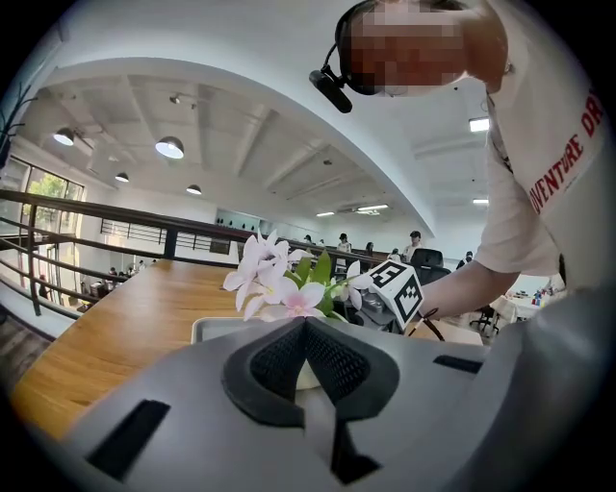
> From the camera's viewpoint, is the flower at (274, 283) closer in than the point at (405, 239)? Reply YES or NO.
YES
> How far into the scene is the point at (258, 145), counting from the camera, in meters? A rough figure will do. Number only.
3.7
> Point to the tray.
(214, 327)
